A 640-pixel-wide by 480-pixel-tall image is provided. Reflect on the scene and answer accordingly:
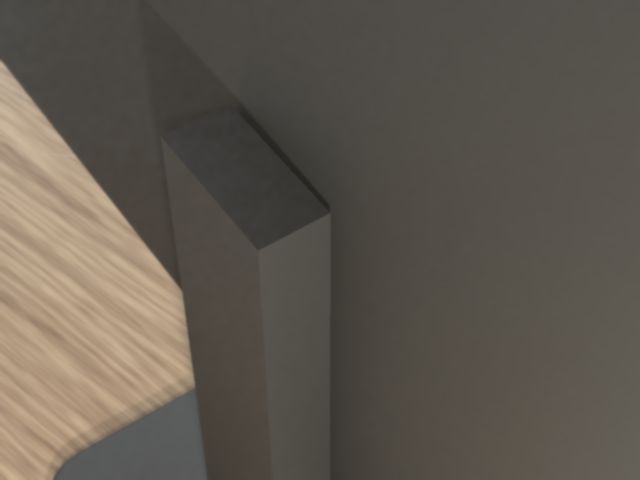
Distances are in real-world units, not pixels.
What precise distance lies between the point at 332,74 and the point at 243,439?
0.183 metres

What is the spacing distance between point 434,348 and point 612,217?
0.113m

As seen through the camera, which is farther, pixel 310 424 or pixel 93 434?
pixel 93 434

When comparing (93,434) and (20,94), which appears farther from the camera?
(20,94)

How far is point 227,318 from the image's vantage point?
1.430ft

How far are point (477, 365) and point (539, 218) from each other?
72 millimetres

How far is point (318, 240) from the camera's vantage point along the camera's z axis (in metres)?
0.395

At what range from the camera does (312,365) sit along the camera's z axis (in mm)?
441

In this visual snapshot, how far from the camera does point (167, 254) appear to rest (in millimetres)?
564

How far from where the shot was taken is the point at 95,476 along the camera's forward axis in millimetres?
640

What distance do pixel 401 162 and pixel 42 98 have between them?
1.078 feet

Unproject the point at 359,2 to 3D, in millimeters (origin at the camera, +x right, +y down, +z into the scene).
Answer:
(9, -57, 319)

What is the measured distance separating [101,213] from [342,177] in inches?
16.08

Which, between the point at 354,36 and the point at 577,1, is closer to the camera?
the point at 577,1

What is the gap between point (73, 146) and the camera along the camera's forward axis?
618 millimetres

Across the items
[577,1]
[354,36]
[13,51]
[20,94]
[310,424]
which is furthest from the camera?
[20,94]

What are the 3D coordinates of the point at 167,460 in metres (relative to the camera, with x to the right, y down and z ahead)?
(-0.074, 0.106, 0.646)

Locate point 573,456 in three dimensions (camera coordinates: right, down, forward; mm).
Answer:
(63, 54, 331)

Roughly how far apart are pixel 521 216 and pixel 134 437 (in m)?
0.393

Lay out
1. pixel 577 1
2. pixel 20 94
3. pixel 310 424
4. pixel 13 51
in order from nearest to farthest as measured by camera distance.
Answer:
pixel 577 1, pixel 310 424, pixel 13 51, pixel 20 94

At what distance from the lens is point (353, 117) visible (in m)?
0.351

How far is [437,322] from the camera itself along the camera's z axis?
1.193ft

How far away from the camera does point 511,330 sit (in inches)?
12.94
